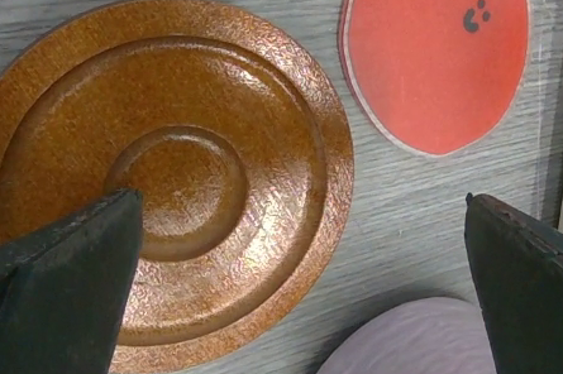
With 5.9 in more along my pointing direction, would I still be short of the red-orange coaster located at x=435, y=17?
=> no
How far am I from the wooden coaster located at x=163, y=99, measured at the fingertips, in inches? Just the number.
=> 1.8
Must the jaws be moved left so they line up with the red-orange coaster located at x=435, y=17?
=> no
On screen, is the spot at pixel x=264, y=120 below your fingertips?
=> no
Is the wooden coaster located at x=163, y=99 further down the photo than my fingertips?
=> no
